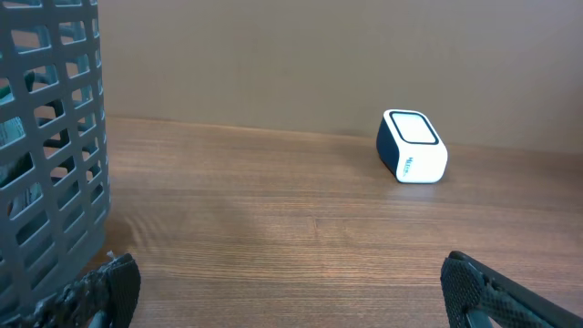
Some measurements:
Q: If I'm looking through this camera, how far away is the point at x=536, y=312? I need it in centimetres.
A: 6.3 cm
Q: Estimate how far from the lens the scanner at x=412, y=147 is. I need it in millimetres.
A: 476 mm
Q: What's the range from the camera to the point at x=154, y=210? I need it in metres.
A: 0.371 m
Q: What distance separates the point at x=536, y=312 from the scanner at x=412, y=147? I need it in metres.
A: 0.441 m
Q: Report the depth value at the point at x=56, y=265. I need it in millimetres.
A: 178 mm
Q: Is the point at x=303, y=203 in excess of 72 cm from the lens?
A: No
